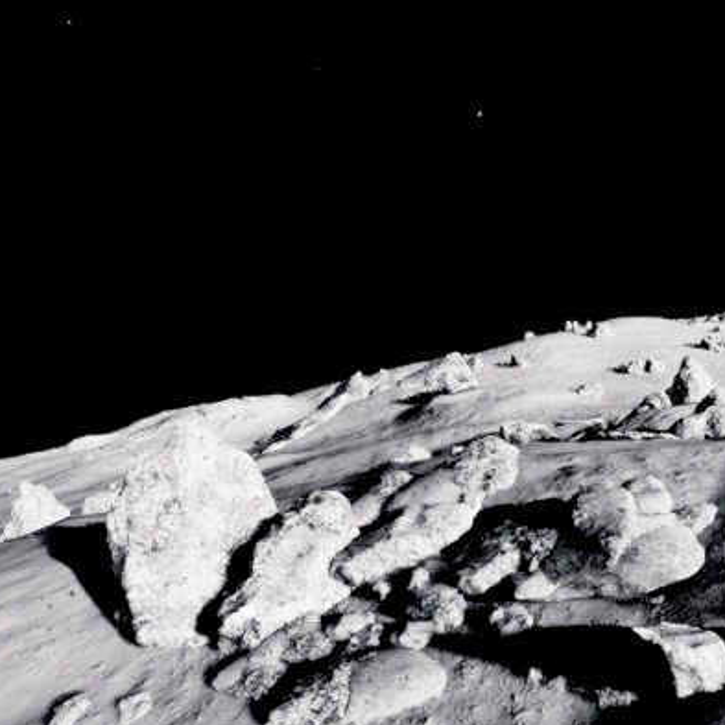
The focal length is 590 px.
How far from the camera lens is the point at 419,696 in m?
6.24

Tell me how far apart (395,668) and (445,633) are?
959 mm

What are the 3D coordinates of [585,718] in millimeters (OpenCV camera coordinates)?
(1940, 3219, 5518)

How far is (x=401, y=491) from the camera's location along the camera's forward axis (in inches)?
428

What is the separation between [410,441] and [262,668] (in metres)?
62.5

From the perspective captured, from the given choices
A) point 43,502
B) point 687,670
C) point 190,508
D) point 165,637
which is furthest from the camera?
point 43,502

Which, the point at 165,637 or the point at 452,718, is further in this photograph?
the point at 165,637

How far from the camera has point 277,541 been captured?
922cm

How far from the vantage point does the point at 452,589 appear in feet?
25.8

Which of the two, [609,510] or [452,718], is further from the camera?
[609,510]

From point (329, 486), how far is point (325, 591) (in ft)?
21.6

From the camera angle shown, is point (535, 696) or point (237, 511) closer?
point (535, 696)

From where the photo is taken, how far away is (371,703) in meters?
6.27

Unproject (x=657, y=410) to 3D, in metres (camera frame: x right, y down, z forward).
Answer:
(15.55, 2.85, 34.61)

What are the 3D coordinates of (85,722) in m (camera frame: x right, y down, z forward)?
(-3.79, 4.96, 7.42)

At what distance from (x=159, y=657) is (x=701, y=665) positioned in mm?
7029

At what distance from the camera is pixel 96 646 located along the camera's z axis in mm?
9176

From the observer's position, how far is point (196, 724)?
22.7 feet

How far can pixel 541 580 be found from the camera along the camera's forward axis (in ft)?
24.3

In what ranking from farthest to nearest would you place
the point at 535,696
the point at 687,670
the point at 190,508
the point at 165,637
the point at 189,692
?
the point at 190,508, the point at 165,637, the point at 189,692, the point at 535,696, the point at 687,670

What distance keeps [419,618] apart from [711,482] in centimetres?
547

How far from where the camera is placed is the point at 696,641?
18.0 feet

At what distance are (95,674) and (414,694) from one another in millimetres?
5305
